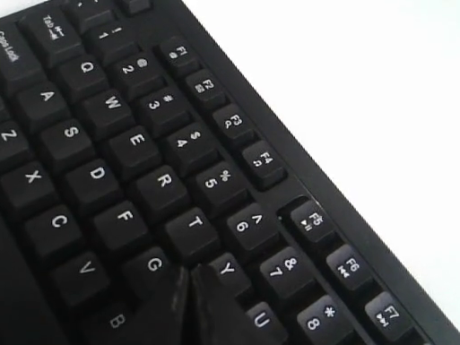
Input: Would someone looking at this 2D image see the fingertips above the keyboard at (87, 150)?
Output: No.
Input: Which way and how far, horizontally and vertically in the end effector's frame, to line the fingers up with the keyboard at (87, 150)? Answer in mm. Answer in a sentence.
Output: Move the gripper 35 millimetres to the left and 35 millimetres up.
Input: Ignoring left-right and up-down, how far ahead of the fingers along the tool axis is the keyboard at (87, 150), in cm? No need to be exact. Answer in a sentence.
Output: In the gripper's forward direction, the gap from the tips to the keyboard at (87, 150) measures 5 centimetres.
